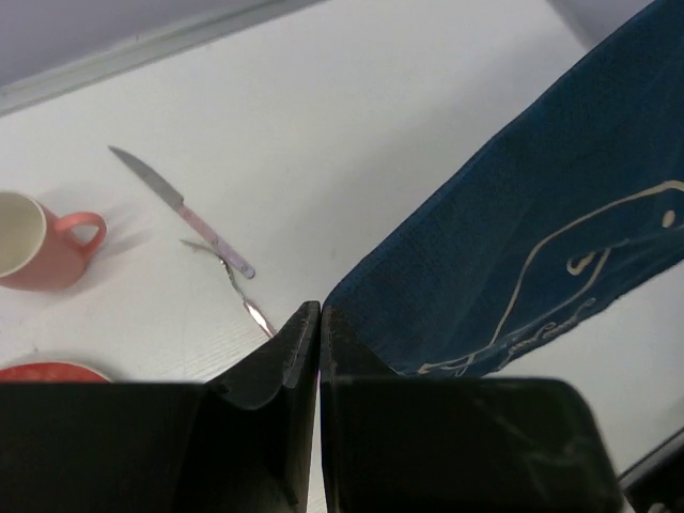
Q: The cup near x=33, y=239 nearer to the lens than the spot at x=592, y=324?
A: yes
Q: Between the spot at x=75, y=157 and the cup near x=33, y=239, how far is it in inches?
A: The estimated distance from the spot at x=75, y=157 to the cup near x=33, y=239 is 5.6 inches.
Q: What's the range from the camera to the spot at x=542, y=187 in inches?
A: Seen from the camera, the spot at x=542, y=187 lies at a depth of 7.6 inches.
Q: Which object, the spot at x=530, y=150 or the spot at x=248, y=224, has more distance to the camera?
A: Comparing the spot at x=248, y=224 and the spot at x=530, y=150, the more distant object is the spot at x=248, y=224.
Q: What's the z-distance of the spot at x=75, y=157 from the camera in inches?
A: From the viewpoint of this photo, the spot at x=75, y=157 is 18.7 inches away.
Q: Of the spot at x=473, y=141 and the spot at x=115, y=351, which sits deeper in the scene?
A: Out of the spot at x=473, y=141 and the spot at x=115, y=351, the one further from the camera is the spot at x=473, y=141.
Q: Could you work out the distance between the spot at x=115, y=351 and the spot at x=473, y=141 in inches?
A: The actual distance between the spot at x=115, y=351 and the spot at x=473, y=141 is close to 18.9 inches.
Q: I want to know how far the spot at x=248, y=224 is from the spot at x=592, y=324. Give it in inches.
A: The spot at x=248, y=224 and the spot at x=592, y=324 sit about 16.2 inches from each other.
